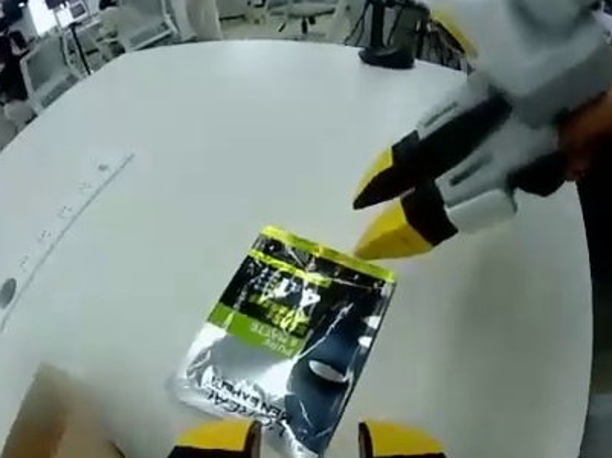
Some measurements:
Farther one, the round white table seen at (205, 135) or pixel (466, 115)?
Answer: round white table seen at (205, 135)
Camera-to-pixel (61, 367) range in cm? Digits only.
Answer: 20.7
Is pixel (217, 379) nearer to the point the photo was taken from than pixel (269, 170)? True or false?
Answer: true
Between pixel (269, 170) and the round white table seen at (205, 135), what's the distance in cm? Digits only.
Answer: 12.6
how far between pixel (470, 359) and pixel (466, 115)
Measure in cm. Digits only.
Answer: 16.7
Could you work out the distance between pixel (434, 332) and pixel (217, 379) in cm? Digits only.
Answer: 16.2
